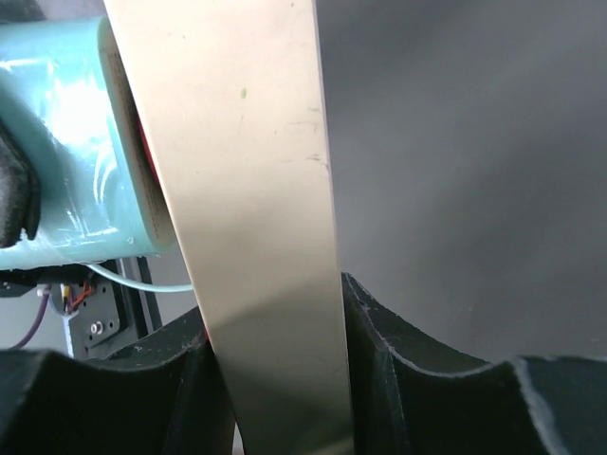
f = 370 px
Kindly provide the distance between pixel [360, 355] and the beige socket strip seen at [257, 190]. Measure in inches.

~1.9 inches

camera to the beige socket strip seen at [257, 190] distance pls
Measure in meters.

Close to 0.071 meters.

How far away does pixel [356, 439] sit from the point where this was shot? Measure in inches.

Maybe 3.9 inches.

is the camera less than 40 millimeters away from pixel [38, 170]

No

